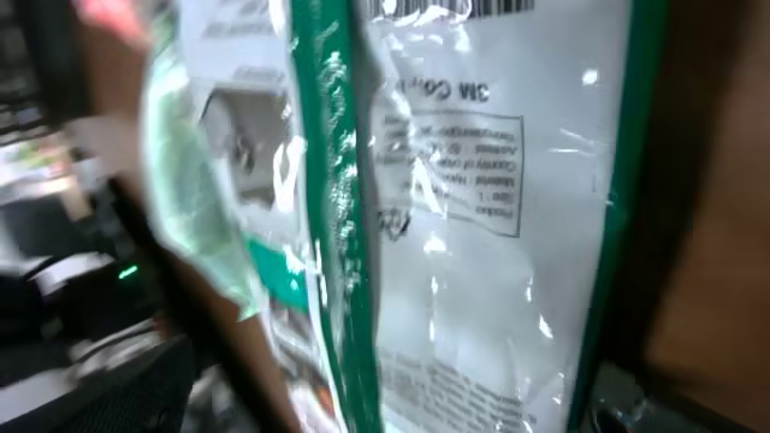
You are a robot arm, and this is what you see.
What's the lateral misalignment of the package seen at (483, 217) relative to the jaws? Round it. 2 centimeters to the right.
